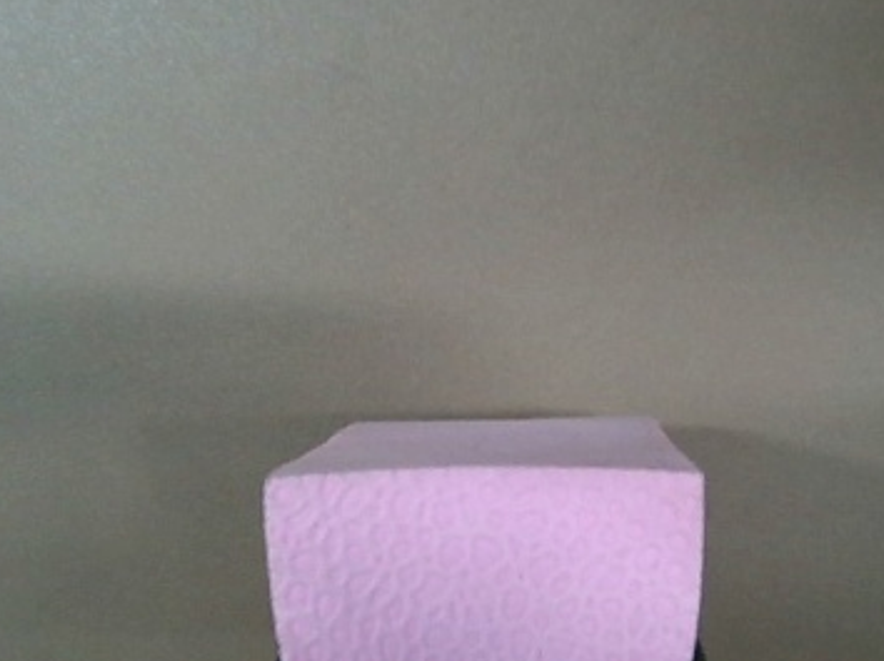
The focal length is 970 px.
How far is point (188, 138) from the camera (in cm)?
21.1
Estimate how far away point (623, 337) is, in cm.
21.7
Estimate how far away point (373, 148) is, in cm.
21.2
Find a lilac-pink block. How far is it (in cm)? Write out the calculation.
Location: (480, 577)
Edges: (273, 583), (700, 583)
Size in the image = 700 - 273 = 427 px
Actual size: about 5.7 cm
Distance = focal length * actual size / size in the image = 970 * 5.7 / 427 = 12.9 cm
